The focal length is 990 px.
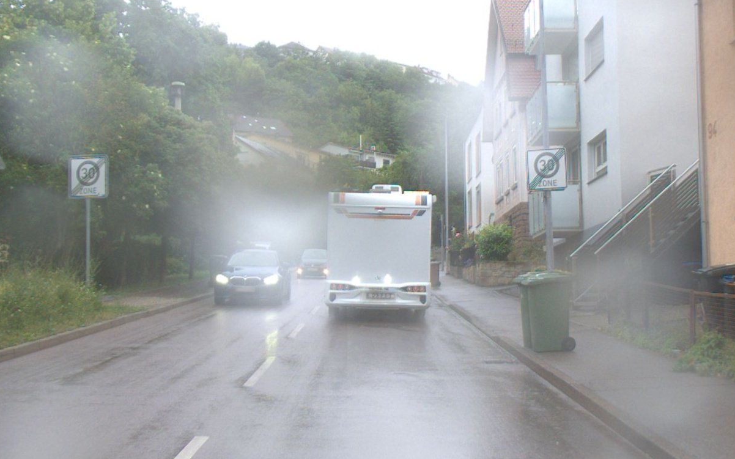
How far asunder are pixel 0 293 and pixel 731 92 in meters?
12.7

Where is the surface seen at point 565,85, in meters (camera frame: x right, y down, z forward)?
(5.71, -3.93, 28.24)

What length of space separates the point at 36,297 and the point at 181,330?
8.60ft

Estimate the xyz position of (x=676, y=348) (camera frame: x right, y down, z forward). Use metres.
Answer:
(4.06, 1.49, 12.84)

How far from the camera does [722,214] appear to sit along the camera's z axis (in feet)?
56.4

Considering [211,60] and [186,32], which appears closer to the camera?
[186,32]

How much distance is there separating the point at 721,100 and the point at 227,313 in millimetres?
11701

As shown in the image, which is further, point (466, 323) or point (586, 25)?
point (586, 25)

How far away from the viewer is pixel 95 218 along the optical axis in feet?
89.5

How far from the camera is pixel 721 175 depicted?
17171 mm

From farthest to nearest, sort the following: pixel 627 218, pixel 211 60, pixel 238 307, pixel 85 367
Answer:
pixel 211 60, pixel 238 307, pixel 627 218, pixel 85 367

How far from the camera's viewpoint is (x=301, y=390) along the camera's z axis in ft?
34.7

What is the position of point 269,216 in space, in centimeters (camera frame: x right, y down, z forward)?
(-551, -72, 5578)

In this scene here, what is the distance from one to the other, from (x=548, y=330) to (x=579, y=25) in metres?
16.4

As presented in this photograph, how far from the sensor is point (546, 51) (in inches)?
1189

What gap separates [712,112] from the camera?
57.5ft

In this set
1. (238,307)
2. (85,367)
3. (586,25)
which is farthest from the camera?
(586,25)

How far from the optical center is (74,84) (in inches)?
1081

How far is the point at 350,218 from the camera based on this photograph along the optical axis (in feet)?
66.8

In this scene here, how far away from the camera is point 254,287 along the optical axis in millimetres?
26432

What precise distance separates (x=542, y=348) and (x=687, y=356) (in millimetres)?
2752

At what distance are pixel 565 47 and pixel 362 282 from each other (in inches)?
507
